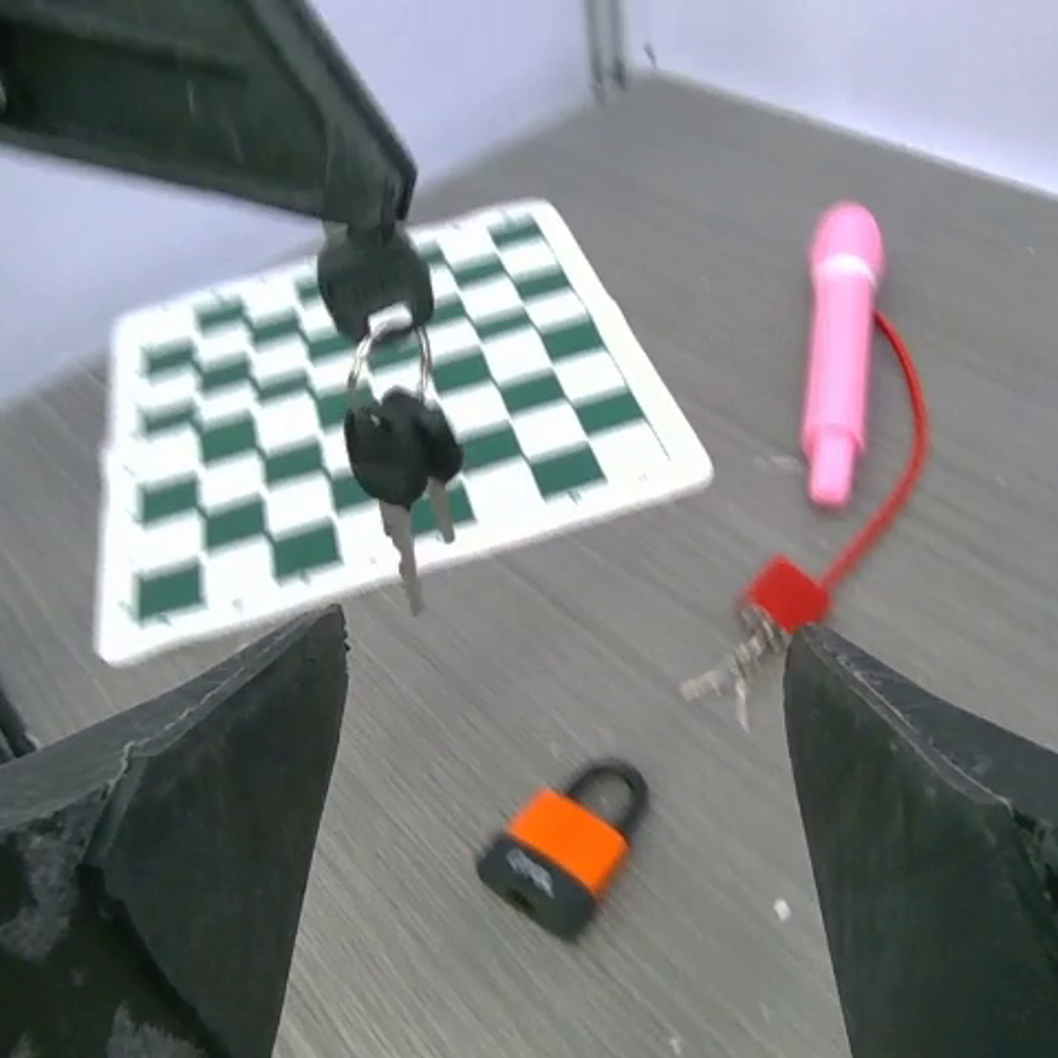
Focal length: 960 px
### Reading the photo as a north-up map, which of the key near (371, 265) or the padlock near (552, 860) would you reach first when walking in from its southern edge?
the padlock

### If the lens is focused on the key near (371, 265), should I tell the photographer to turn the focus nearer or farther to sharpen the padlock near (552, 860)?
farther

### If I tell someone to run a cable straight from the camera to one object, which needs less cable, the key near (371, 265) or the padlock near (552, 860)?
the key

